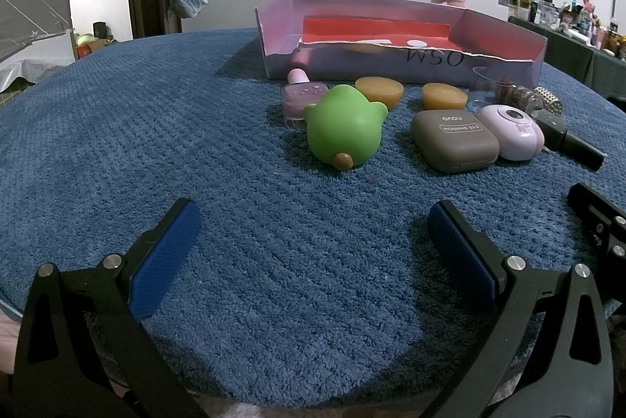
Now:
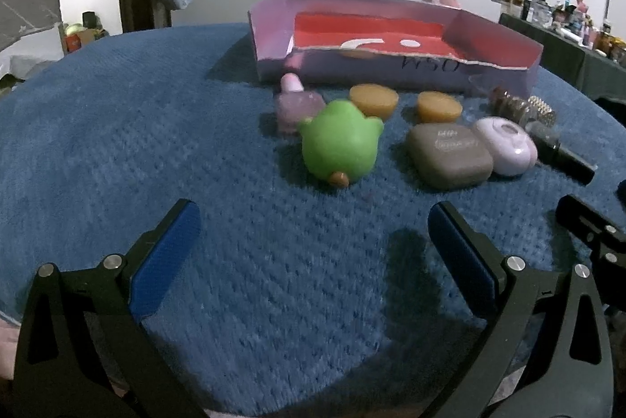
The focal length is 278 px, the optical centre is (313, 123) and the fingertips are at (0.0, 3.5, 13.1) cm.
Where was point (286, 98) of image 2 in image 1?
[292, 89]
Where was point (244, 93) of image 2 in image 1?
[252, 88]
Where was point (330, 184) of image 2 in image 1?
[334, 166]
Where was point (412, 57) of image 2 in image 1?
[416, 50]
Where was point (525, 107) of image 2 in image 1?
[530, 96]
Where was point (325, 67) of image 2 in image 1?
[332, 63]
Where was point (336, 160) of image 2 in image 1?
[340, 141]
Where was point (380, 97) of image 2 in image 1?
[385, 88]
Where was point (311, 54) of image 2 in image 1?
[317, 49]
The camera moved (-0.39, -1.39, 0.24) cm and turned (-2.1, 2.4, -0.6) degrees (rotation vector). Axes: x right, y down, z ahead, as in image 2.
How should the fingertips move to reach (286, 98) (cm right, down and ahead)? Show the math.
Match in image 1: (292, 89)
Lens distortion: small
With the camera's turn undone = (292, 89) rotated by (2.1, -2.4, 0.6) degrees = (281, 78)
Shift in y = 78 − 98 = -20 px
Pixels from centre = 78 − 123 = -45 px
Depth = (focal length × move down − pixels from centre × move ahead) ÷ shift = (278 × (-1.39) − (-45) × 0.24) ÷ (-20) = (-386.42 − (-10.8)) ÷ (-20) = -375.62 ÷ (-20) = 18.8 cm
Right of the camera = (x − centre x) × depth ÷ focal length = (286 − 313) × 18.8 ÷ 278 = -1.8 cm
Down from the camera = (y − centre y) × depth ÷ focal length = (98 − 123) × 18.8 ÷ 278 = -1.7 cm
From the fingertips = (right, down, depth) − fingertips = (-1.8, -1.7, 18.8) − (0.0, 3.5, 13.1) = (-1.8, -5.2, 5.7) cm
Between the fingers? no
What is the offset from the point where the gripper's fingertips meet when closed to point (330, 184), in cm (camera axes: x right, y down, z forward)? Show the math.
Match in image 1: (334, 166)
Lens distortion: small
With the camera's turn undone = (334, 166) rotated by (2.1, -2.4, 0.6) degrees = (322, 156)
Shift in y = 156 − 184 = -28 px
Pixels from centre = 156 − 123 = 33 px
Depth = (focal length × move down − pixels from centre × move ahead) ÷ shift = (278 × (-1.39) − 33 × 0.24) ÷ (-28) = (-386.42 − 7.92) ÷ (-28) = -394.34 ÷ (-28) = 14.1 cm
Right of the camera = (x − centre x) × depth ÷ focal length = (330 − 313) × 14.1 ÷ 278 = 0.9 cm
Down from the camera = (y − centre y) × depth ÷ focal length = (184 − 123) × 14.1 ÷ 278 = 3.1 cm
From the fingertips = (right, down, depth) − fingertips = (0.9, 3.1, 14.1) − (0.0, 3.5, 13.1) = (0.9, -0.4, 1.0) cm
Between the fingers? maybe
